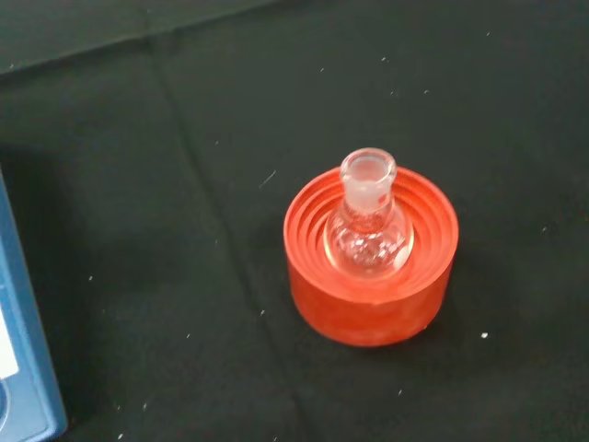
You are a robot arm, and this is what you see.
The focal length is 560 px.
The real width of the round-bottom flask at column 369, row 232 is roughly 3.7 cm.
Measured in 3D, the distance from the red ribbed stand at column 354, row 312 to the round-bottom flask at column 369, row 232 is 4.2 cm.
